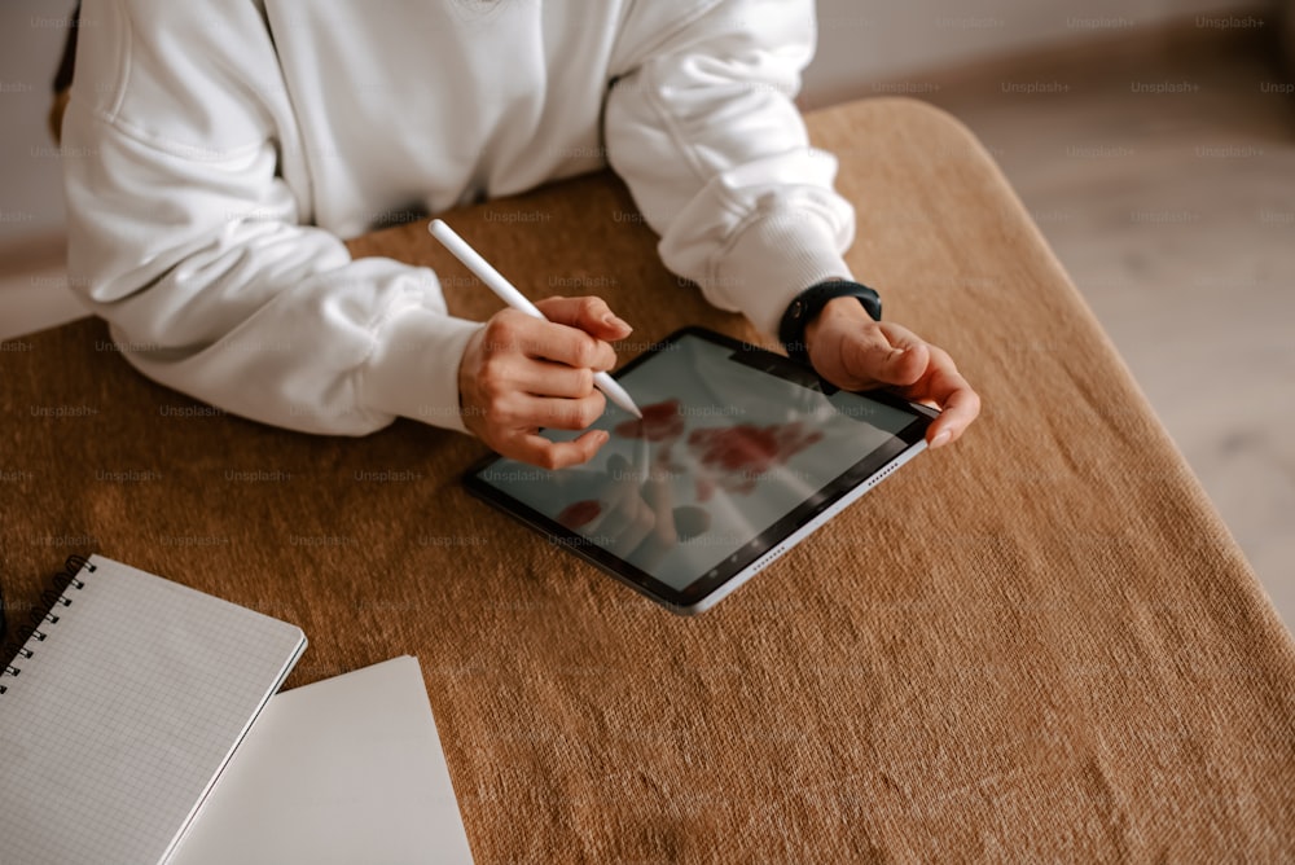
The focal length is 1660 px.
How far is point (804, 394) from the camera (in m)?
1.027
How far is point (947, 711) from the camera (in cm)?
93.1
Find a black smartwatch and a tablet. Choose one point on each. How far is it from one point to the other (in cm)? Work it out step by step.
Black smartwatch: at (815, 307), depth ≈ 107.3 cm
Tablet: at (710, 468), depth ≈ 100.1 cm
Offset in the image plane ≈ 12.4 cm
Depth offset = 107.3 − 100.1 = 7.2 cm
Distance = √(offset in the image plane² + depth offset²) = √(12.4² + 7.2²) = 14.3 cm
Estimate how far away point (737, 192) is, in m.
1.119
